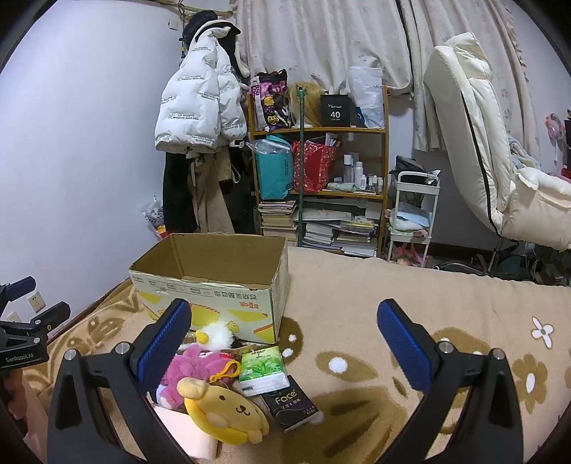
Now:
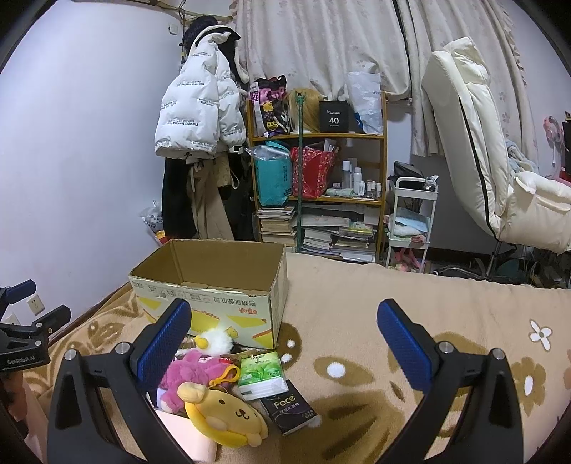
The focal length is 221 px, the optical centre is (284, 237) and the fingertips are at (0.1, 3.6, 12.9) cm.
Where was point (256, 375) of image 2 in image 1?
[257, 370]
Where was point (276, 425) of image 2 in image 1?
[277, 422]
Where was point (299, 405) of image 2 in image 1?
[301, 401]
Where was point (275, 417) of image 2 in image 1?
[276, 413]
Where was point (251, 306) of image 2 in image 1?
[252, 300]
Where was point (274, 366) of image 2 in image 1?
[275, 360]
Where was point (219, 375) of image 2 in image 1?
[220, 370]
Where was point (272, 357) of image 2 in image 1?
[273, 351]
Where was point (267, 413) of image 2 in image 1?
[268, 409]
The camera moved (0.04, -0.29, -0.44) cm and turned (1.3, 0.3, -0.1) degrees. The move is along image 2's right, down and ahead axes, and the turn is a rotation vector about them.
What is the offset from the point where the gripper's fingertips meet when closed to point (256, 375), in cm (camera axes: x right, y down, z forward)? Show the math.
In image 1: (257, 370)
Lens distortion: too large to triangulate
Depth ~ 21.8 cm
Right of the camera ~ -3.3 cm
Down from the camera ~ 16.0 cm
Offset = (right, down, depth) - fingertips = (-3.3, 16.0, 21.8) - (0.1, 3.6, 12.9) = (-3.4, 12.4, 8.9) cm
Between the fingers? no
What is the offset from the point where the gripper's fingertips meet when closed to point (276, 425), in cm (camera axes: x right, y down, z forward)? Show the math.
In image 1: (277, 422)
Lens distortion: too large to triangulate
Depth ~ 18.2 cm
Right of the camera ~ -0.9 cm
Down from the camera ~ 21.4 cm
Offset = (right, down, depth) - fingertips = (-0.9, 21.4, 18.2) - (0.1, 3.6, 12.9) = (-1.0, 17.8, 5.3) cm
Between the fingers? no
